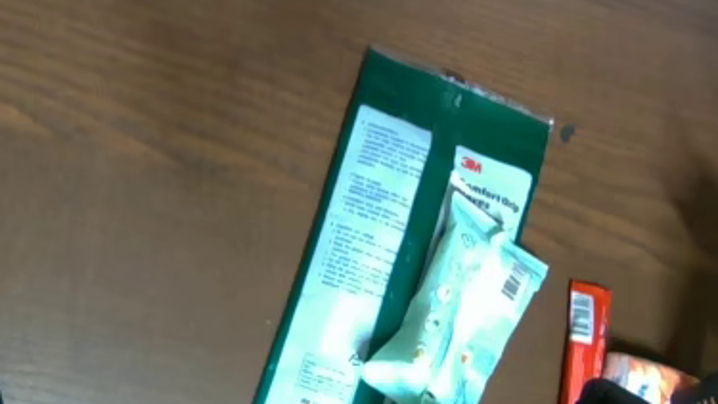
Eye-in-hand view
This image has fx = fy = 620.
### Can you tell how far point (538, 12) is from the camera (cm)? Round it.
47 cm

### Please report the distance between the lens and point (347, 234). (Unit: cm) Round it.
39 cm

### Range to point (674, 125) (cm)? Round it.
50 cm

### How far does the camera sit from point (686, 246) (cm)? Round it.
49 cm

